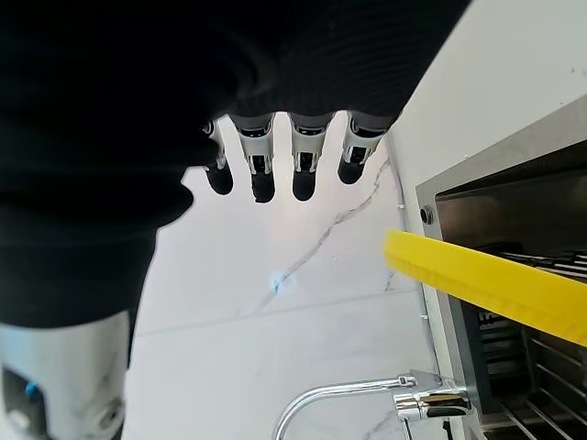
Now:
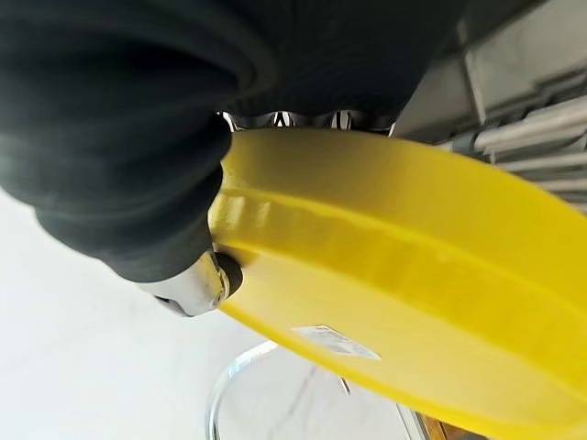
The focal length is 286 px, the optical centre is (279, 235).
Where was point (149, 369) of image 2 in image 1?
[227, 370]
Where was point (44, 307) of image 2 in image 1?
[168, 294]
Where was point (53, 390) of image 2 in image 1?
[155, 360]
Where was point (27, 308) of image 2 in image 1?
[157, 291]
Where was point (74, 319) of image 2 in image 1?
[186, 309]
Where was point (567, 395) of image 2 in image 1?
out of view
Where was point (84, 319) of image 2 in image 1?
[193, 312]
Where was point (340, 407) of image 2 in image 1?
out of view
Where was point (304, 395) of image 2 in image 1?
out of view
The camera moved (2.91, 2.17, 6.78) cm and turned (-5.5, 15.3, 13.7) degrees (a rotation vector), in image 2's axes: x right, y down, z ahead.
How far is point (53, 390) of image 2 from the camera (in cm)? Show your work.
Match in image 1: (155, 360)
Lens distortion: small
Without the rotation = (155, 360) rotated by (5.5, -15.3, -13.7) degrees = (96, 382)
Shift in x = 96 - 53 = 43 px
Pixels from centre = 96 - 279 = -183 px
Depth = (focal length · move right - pixels from centre · move ahead) / shift = (286 · 2.91 - (-183) · 6.78) / 43 = (832.26 - (-1240.74)) / 43 = 2073 / 43 = 48.2 cm
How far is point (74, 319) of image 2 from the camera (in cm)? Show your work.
Match in image 1: (186, 309)
Lens distortion: small
Without the rotation = (186, 309) rotated by (5.5, -15.3, -13.7) degrees = (116, 319)
Shift in x = 116 - 74 = 42 px
Pixels from centre = 116 - 279 = -163 px
Depth = (focal length · move right - pixels from centre · move ahead) / shift = (286 · 2.91 - (-163) · 6.78) / 42 = (832.26 - (-1105.14)) / 42 = 1937.4 / 42 = 46.1 cm
